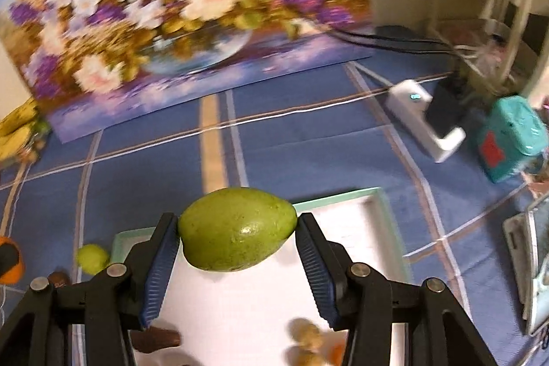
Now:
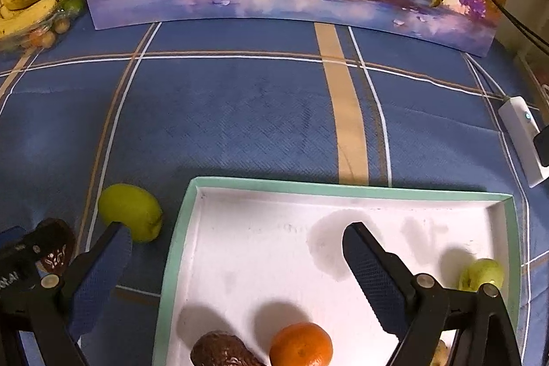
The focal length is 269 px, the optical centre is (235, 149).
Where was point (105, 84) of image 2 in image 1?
[74, 185]
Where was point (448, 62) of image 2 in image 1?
[325, 81]
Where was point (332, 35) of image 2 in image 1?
[213, 104]
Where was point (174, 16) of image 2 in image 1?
[108, 124]
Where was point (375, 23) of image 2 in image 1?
[248, 79]
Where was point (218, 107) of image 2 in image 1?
[136, 187]
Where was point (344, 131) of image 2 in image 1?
[212, 183]
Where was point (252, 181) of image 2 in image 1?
[147, 230]
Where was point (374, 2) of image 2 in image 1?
[239, 63]
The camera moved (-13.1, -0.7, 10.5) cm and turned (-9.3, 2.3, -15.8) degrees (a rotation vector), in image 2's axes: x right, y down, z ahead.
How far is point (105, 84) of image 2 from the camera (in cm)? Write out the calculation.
Match in image 1: (74, 185)
Lens distortion: too large to triangulate
Depth by eye ≈ 25.1 cm
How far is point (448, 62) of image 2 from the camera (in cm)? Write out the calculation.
Match in image 1: (325, 81)
Lens distortion: too large to triangulate
Depth by eye ≈ 25.5 cm
